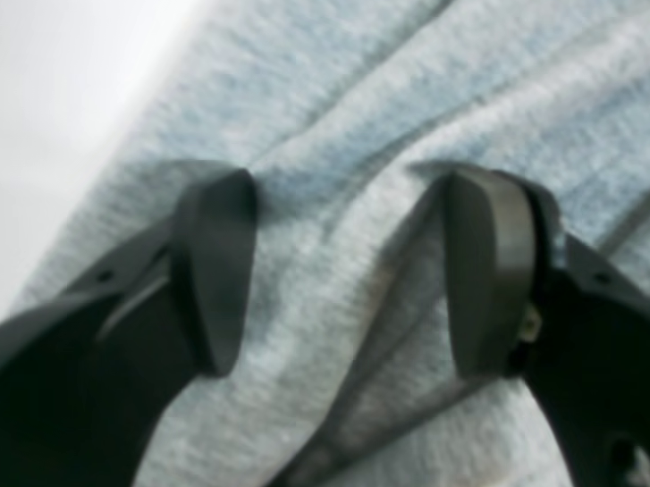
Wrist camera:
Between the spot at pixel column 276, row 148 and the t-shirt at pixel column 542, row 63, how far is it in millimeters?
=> 59
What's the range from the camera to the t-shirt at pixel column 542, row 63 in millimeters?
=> 98
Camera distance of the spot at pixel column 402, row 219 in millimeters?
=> 100
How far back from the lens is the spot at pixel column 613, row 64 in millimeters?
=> 97
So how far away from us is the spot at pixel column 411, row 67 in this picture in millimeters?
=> 95
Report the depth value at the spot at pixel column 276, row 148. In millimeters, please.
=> 102
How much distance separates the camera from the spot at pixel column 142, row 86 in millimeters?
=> 103
